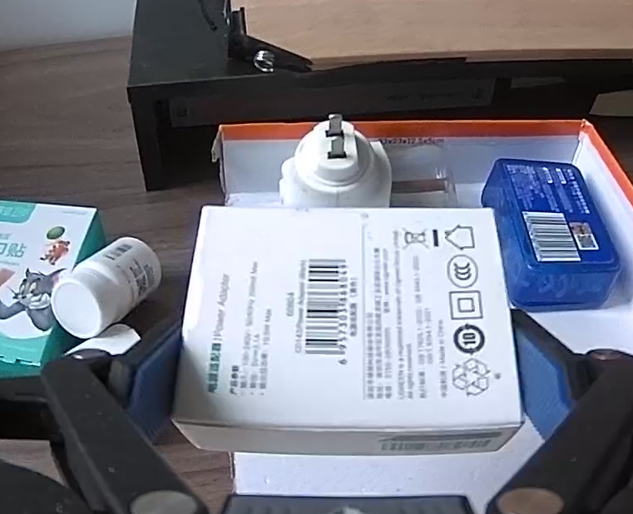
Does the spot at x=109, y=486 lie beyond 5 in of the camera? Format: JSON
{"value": false}
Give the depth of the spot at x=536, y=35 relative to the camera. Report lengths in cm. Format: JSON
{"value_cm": 33.2}
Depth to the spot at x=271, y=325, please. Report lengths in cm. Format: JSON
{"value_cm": 13.8}
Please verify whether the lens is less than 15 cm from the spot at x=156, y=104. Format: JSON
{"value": false}
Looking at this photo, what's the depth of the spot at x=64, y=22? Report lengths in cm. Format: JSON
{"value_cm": 48.4}
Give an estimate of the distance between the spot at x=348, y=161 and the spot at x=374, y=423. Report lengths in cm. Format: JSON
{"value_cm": 18.5}
